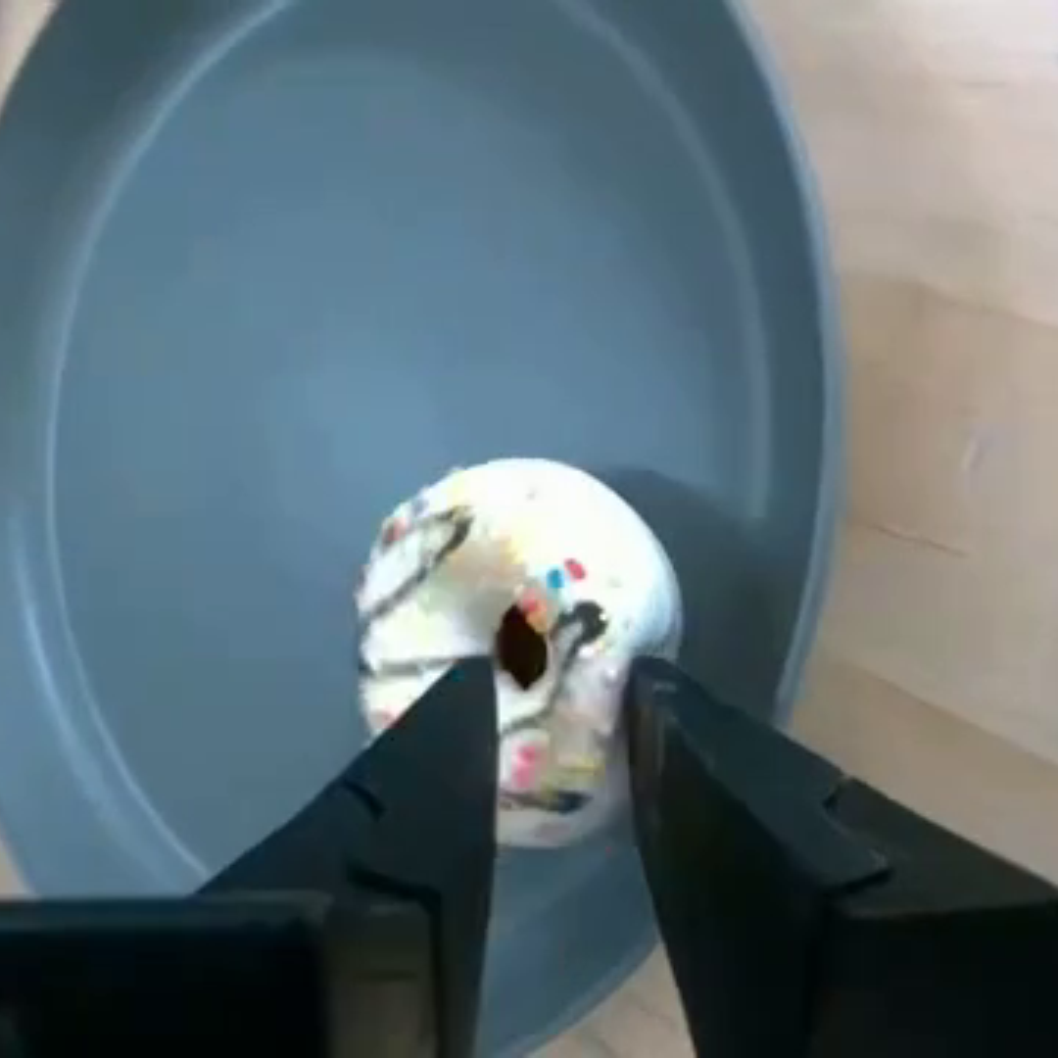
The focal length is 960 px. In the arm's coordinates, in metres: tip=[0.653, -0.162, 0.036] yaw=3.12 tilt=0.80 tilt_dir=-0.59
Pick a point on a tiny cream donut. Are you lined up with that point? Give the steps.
Tiny cream donut: pixel (512, 636)
Spot straight below the gripper: (579, 698)
Error right in the image ≈ -0.007 m
Error up in the image ≈ 0.007 m
Image right, in the arm's axes = (cos(yaw), sin(yaw)) = (cos(3.12), sin(3.12)) = (-1.000, 0.022)
Image up, in the arm's axes = (-sin(yaw), cos(yaw)) = (-0.022, -1.000)
Move = error right · image right + error up · image up = -0.007 · (-1.000, 0.022) + 0.007 · (-0.022, -1.000) = (0.007, -0.007) m
Goal = tip + move = (0.653, -0.162) + (0.007, -0.007) = (0.660, -0.169) m
Distance to move = √(0.007² + (-0.007)²) = 0.010 m
Lined up (within 0.02 m)? 0.010 < 0.02, so yes
